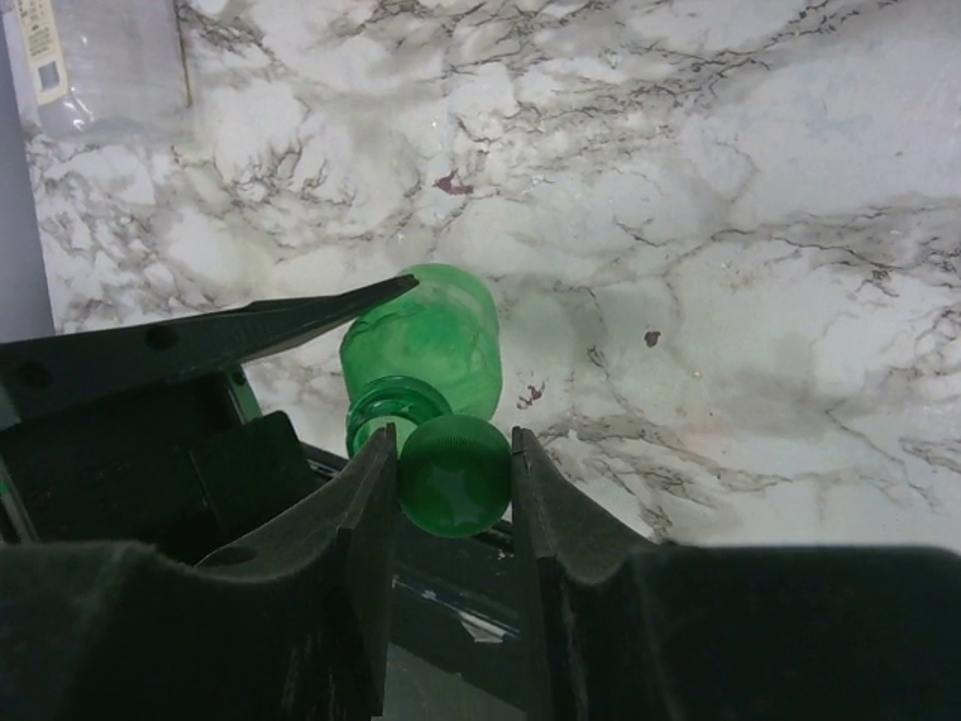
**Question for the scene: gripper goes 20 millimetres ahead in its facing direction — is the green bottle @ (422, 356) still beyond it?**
yes

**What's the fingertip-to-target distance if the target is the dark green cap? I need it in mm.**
11

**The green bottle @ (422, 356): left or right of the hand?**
left

